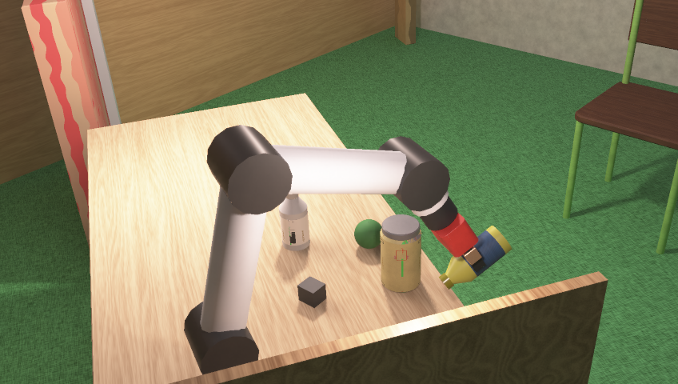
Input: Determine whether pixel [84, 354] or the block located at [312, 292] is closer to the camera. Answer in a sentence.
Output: It looks like the block located at [312, 292] is nearer.
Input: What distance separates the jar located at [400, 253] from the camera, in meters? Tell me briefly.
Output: Estimated at 1.37 metres.
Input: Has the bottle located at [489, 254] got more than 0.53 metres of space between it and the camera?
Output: yes
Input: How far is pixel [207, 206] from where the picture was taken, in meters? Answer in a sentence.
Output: It's roughly 1.75 metres from the lens.
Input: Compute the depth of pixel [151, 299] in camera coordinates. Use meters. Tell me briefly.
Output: 1.45 metres.
